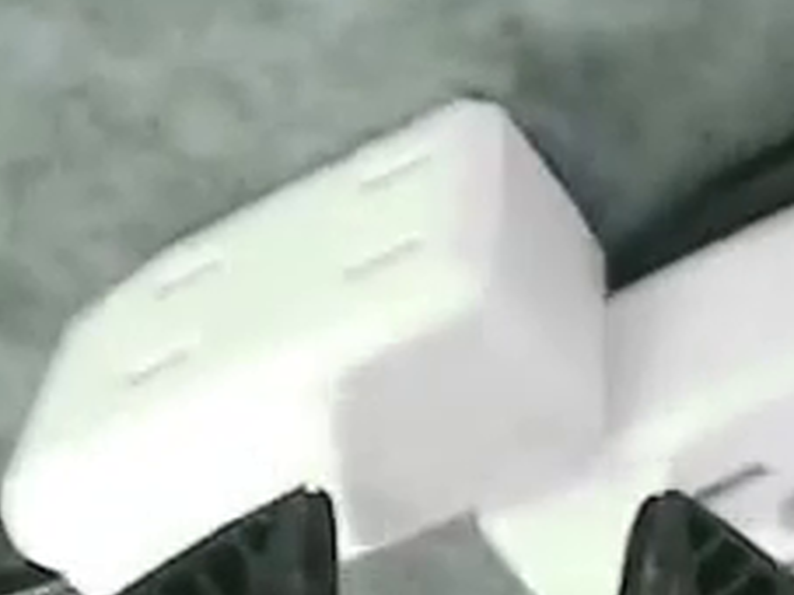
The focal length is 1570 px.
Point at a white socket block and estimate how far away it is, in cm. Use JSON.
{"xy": [320, 351], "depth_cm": 12.9}
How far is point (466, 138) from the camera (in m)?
0.136
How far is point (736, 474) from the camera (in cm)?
13.6
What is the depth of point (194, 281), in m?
0.146
